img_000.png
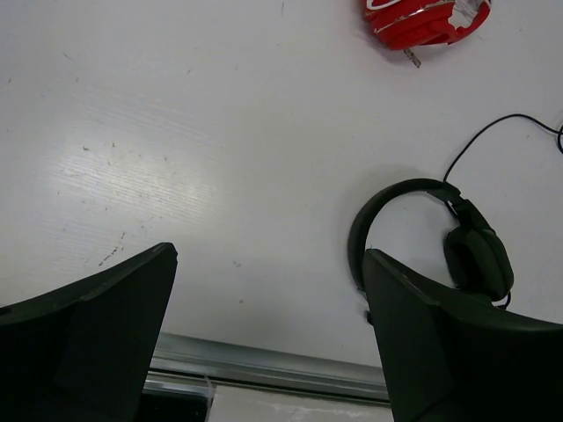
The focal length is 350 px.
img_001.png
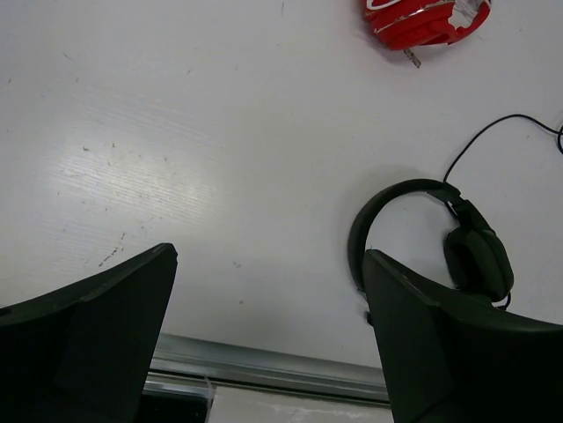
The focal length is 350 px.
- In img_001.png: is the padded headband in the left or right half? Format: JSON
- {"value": "right"}
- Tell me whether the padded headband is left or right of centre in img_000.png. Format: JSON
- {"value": "right"}
